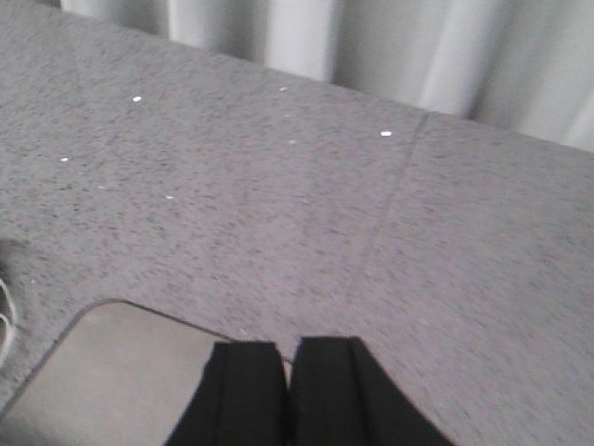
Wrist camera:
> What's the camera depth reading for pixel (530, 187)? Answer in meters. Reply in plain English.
Around 0.480 m.
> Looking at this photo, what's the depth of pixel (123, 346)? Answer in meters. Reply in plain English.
Roughly 0.306 m.
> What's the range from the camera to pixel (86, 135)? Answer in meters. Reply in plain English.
It's 0.481 m away.
